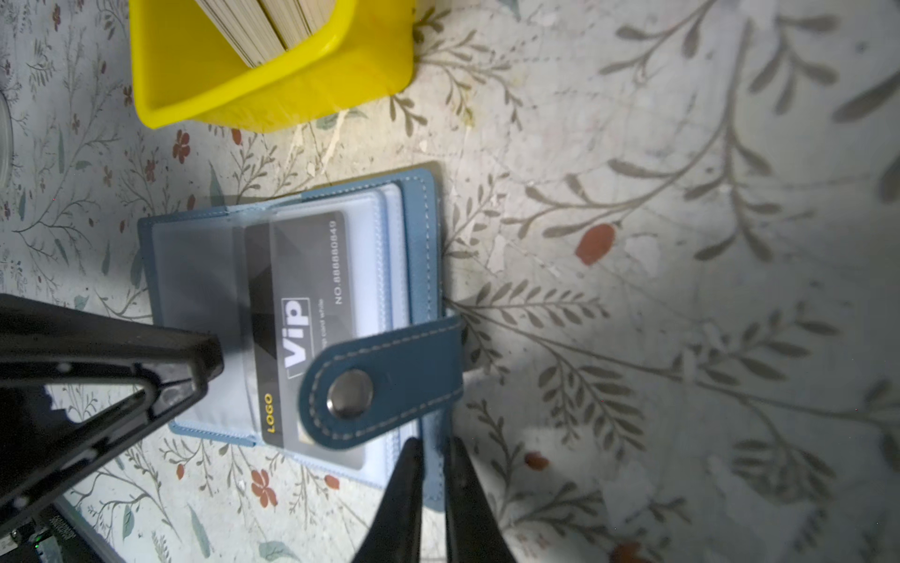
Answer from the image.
The black VIP credit card @ <298, 266>: still ahead of the fingertips after they advance 2 cm in the direction they face? (yes/no) yes
Work out how far left or right the black VIP credit card @ <298, 266> is from the claw. Use cm. Reply in plain English. The lateral move that lines the hand up with the black VIP credit card @ <298, 266> is 4.8 cm left.
How far is the yellow tray @ <351, 65> in front of your fingers, counting only the gripper's forward direction? Use cm. Reply in plain English. Ignoring sideways offset, the yellow tray @ <351, 65> is ahead of the fingertips along the tool axis by 3.3 cm.
Relative to the hand, does the yellow tray @ <351, 65> fall on the left or right? Reply in plain English. Relative to the gripper, the yellow tray @ <351, 65> is on the left.
